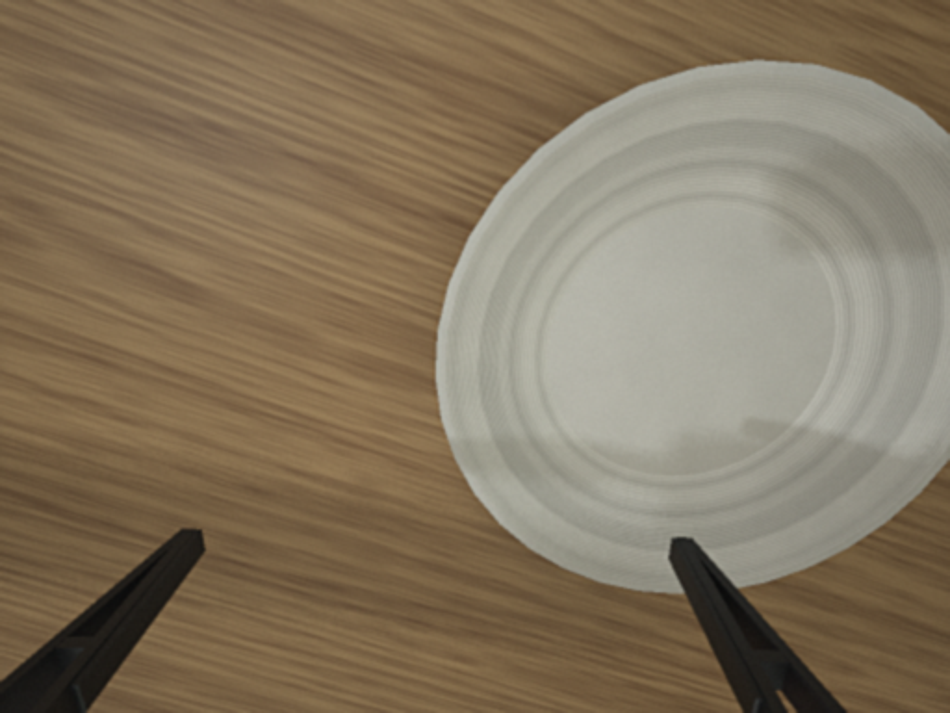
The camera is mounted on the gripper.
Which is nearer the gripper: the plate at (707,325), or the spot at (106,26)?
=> the plate
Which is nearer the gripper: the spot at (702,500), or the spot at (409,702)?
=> the spot at (702,500)
